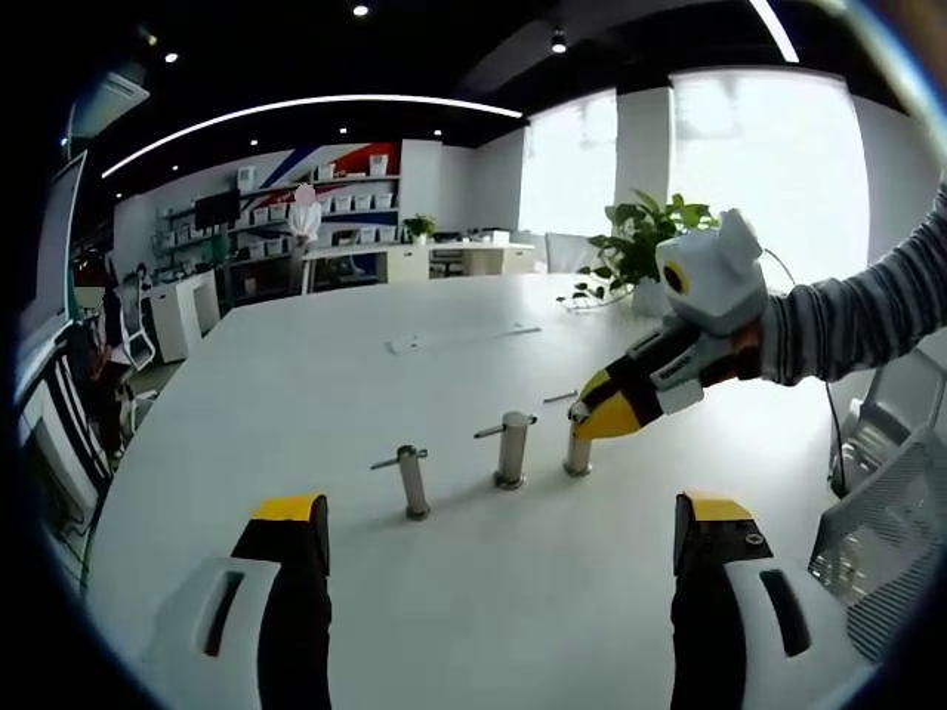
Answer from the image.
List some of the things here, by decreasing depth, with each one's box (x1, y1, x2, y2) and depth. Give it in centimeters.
- white storage bin: [377, 226, 397, 243]; 456.9 cm
- white storage bin: [370, 154, 388, 178]; 417.1 cm
- white storage bin: [269, 203, 289, 220]; 375.6 cm
- green potted plant: [402, 214, 437, 246]; 304.9 cm
- white cabinet: [379, 246, 429, 284]; 277.7 cm
- white desk: [302, 243, 534, 294]; 272.0 cm
- green potted plant: [571, 191, 719, 317]; 75.2 cm

